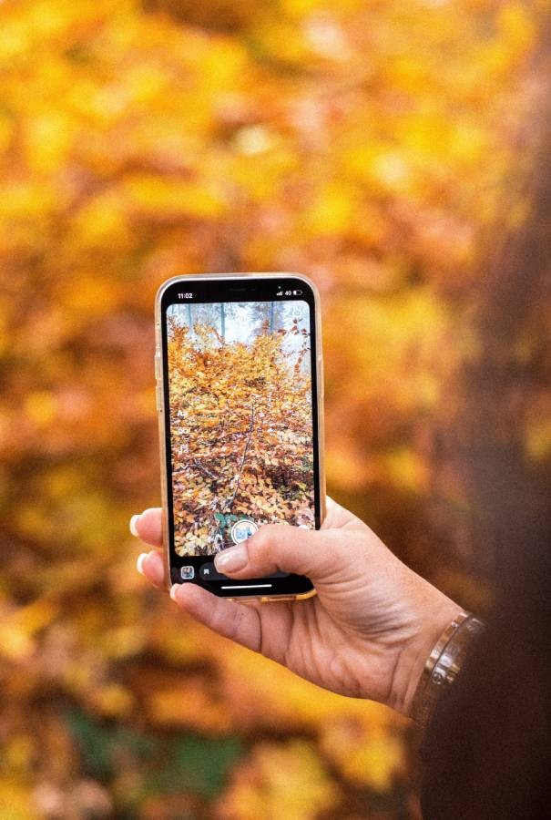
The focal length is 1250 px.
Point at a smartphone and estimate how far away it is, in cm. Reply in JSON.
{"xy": [237, 421], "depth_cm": 58.4}
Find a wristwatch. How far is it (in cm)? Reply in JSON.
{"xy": [443, 664], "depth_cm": 53.6}
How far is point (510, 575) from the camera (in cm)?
33.3
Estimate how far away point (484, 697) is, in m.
0.337
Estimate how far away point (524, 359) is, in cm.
35.2
